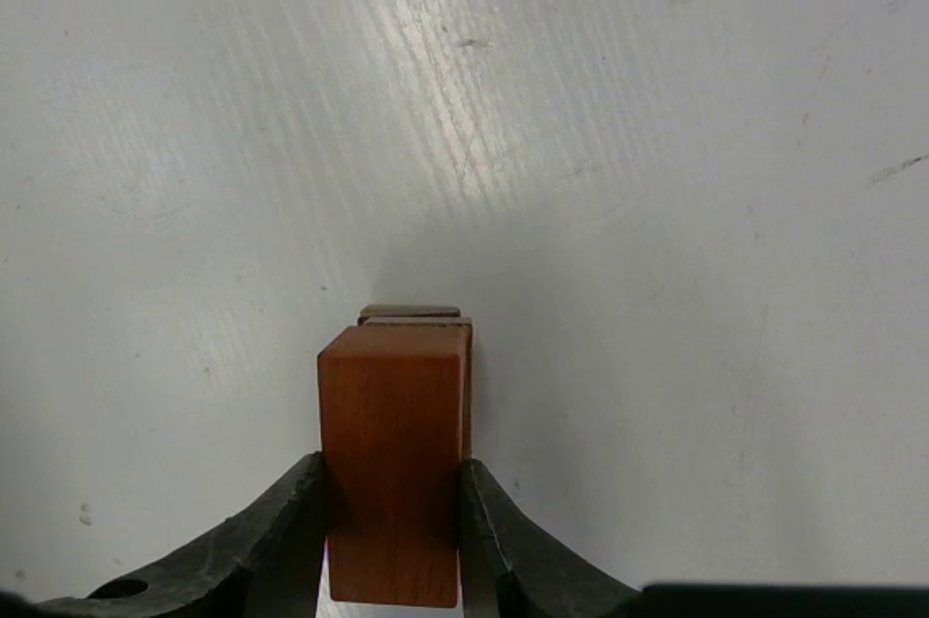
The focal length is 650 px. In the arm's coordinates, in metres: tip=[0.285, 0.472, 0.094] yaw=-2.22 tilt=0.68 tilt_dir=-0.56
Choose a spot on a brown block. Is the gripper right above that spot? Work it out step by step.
Brown block: pixel (393, 382)
Where the gripper would land: (392, 472)
Error right in the image ≈ 0.002 m
Error up in the image ≈ 0.023 m
Image right, in the arm's axes = (cos(yaw), sin(yaw)) = (cos(-2.22), sin(-2.22)) = (-0.605, -0.797)
Image up, in the arm's axes = (-sin(yaw), cos(yaw)) = (0.797, -0.605)
Move = error right × image right + error up × image up = 0.002 × (-0.605, -0.797) + 0.023 × (0.797, -0.605) = (0.017, -0.016) m
New position = tip + move = (0.285, 0.472) + (0.017, -0.016) = (0.302, 0.456) m
Length of the move = √(0.017² + (-0.016)²) = 0.023 m
Lined up (within 0.02 m)? 0.023 ≥ 0.02, so no
